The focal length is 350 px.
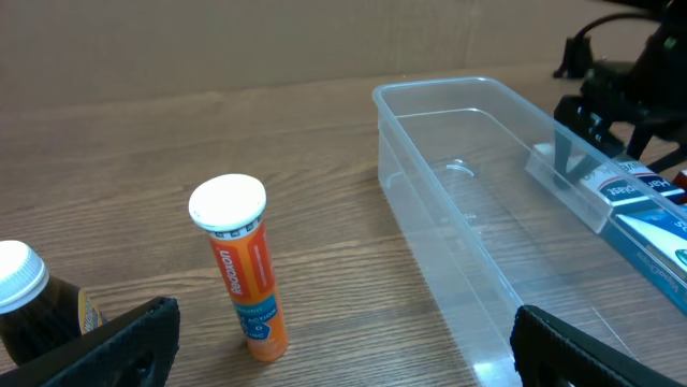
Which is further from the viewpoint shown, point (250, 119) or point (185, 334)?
point (250, 119)

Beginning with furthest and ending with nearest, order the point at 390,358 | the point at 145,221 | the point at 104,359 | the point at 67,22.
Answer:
the point at 67,22 → the point at 145,221 → the point at 390,358 → the point at 104,359

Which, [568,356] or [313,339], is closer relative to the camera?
[568,356]

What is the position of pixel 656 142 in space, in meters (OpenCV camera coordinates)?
(0.398, -0.067, 0.442)

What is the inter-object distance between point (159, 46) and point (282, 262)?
0.424m

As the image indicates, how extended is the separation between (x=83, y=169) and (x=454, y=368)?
1.451 feet

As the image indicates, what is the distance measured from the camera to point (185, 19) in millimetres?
506

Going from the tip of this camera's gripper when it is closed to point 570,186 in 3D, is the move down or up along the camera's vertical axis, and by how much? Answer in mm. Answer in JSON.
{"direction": "up", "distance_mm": 40}

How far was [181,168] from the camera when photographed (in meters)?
0.405

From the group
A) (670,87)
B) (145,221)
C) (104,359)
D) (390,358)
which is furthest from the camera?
(145,221)

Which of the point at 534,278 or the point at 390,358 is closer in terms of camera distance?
the point at 390,358

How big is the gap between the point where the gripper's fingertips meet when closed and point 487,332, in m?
0.135

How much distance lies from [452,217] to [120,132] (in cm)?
46.5

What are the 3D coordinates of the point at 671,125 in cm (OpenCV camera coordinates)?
(26.4, -5.6, 27.9)

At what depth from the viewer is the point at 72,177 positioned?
0.391 meters

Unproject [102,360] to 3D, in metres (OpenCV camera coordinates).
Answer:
(-0.047, 0.032, 0.067)

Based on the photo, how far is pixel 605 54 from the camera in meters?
0.670

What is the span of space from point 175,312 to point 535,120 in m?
0.309

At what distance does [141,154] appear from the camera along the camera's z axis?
1.402 ft

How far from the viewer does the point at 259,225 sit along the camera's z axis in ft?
0.522

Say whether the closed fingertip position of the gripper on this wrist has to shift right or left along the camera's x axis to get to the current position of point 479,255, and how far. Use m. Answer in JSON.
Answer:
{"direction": "right", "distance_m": 0.070}

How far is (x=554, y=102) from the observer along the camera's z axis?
1.743 feet

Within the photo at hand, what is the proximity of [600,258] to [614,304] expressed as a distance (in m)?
0.048

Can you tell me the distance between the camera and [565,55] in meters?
0.359

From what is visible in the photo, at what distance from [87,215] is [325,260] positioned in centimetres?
24.7

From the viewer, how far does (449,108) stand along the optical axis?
362 millimetres

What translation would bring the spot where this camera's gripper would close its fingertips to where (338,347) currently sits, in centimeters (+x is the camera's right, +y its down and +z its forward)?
(-0.4, 7.2, 14.6)
